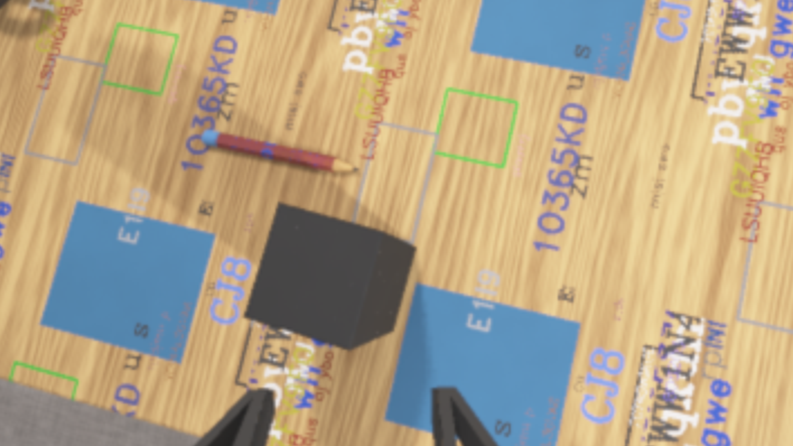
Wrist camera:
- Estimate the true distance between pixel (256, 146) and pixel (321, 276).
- 13.7cm
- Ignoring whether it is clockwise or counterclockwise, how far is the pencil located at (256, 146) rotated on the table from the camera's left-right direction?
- 13°
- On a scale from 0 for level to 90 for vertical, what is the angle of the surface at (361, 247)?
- 0°
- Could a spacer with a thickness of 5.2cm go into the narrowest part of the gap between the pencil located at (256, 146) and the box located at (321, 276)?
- Nope
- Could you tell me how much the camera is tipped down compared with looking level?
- 80°
